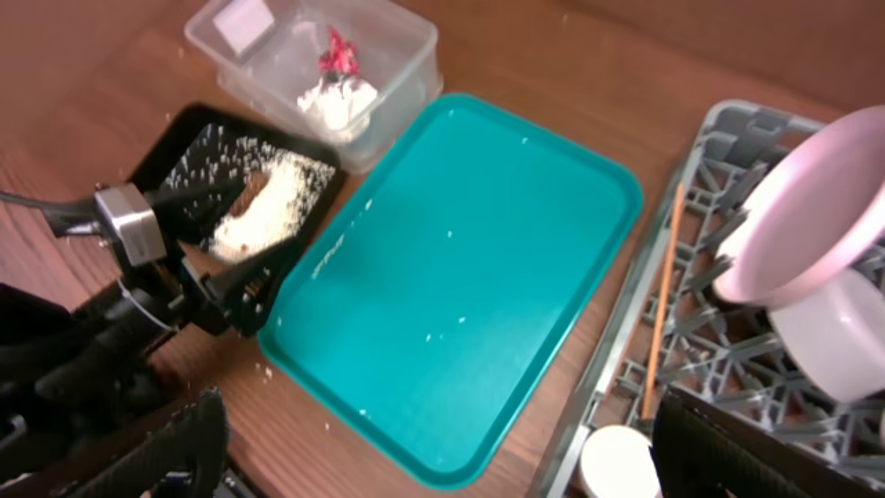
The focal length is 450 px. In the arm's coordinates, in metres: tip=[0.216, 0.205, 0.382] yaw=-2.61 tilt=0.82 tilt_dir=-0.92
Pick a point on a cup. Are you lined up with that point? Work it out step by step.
Cup: pixel (618, 464)
Where the gripper would land if lowered straight down: (487, 426)
Offset right in the picture ~ 0.099 m
Offset up in the picture ~ -0.028 m
Picture right, in the arm's axes = (cos(yaw), sin(yaw)) = (cos(-2.61), sin(-2.61)) = (-0.862, -0.507)
Picture up, in the arm's axes = (-sin(yaw), cos(yaw)) = (0.507, -0.862)
Move = offset right * picture right + offset up * picture up = 0.099 * (-0.862, -0.507) + (-0.028) * (0.507, -0.862) = (-0.100, -0.026) m
Target = tip + move = (0.216, 0.205) + (-0.100, -0.026) = (0.116, 0.179) m
Length of the move = sqrt((-0.100)**2 + (-0.026)**2) = 0.103 m
Lined up (within 0.02 m)? 0.103 >= 0.02, so no
